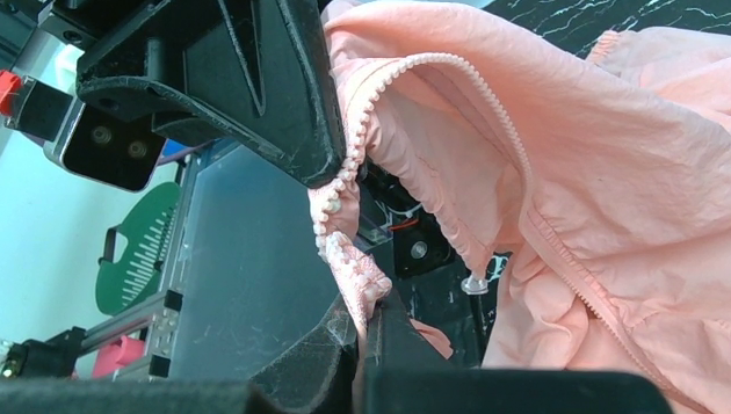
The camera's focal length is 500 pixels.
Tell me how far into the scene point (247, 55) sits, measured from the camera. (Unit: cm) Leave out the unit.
16.2

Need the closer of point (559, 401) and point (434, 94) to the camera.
point (559, 401)

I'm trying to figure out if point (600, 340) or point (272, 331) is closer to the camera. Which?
point (600, 340)

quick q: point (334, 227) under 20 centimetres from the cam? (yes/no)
Yes.

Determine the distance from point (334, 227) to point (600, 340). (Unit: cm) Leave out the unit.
28.5

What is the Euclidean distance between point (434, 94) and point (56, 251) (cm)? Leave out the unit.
235.5

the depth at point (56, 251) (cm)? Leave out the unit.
213.0

